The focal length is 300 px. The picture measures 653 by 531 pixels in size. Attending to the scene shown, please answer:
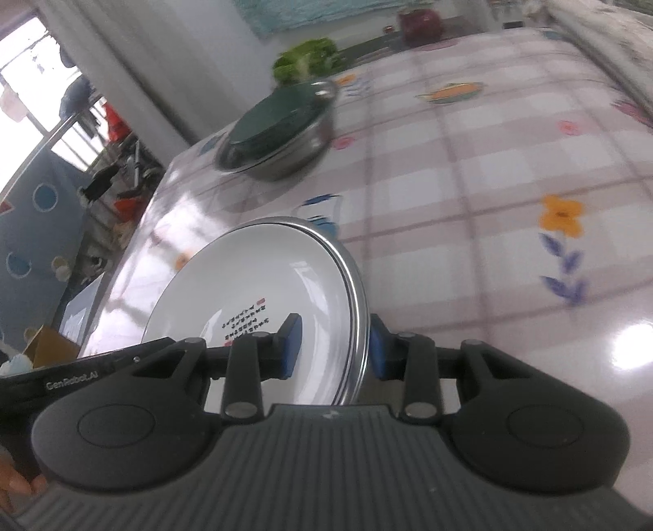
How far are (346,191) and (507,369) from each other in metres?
0.212

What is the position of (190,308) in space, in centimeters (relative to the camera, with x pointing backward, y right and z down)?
(-19.7, -9.9, 4.2)

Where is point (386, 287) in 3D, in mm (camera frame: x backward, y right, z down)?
(-190, 35, 25)

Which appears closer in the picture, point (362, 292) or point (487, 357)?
point (487, 357)

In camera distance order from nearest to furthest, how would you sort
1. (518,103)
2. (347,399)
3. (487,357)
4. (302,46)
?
(487,357)
(347,399)
(518,103)
(302,46)

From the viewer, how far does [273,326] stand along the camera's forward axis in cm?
17.1

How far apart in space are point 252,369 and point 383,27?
2143 mm

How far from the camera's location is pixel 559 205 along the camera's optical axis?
0.518 feet

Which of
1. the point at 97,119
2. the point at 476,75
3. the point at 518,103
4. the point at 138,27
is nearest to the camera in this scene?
the point at 518,103

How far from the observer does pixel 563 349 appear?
0.379 ft

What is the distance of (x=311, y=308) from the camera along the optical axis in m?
0.161

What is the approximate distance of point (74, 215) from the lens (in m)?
1.730

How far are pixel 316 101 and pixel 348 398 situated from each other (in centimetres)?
27.7

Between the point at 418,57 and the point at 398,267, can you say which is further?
the point at 418,57

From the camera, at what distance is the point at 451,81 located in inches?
11.65

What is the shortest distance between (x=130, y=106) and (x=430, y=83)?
1.602m

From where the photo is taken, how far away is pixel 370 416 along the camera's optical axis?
5.5cm

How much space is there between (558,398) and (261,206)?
0.302 meters

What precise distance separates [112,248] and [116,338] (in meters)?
2.178

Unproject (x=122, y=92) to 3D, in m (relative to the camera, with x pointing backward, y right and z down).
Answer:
(-1.168, -1.095, -0.819)

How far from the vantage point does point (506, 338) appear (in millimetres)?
136

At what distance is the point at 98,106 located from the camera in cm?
188.5

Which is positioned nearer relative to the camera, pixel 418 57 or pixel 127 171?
pixel 418 57
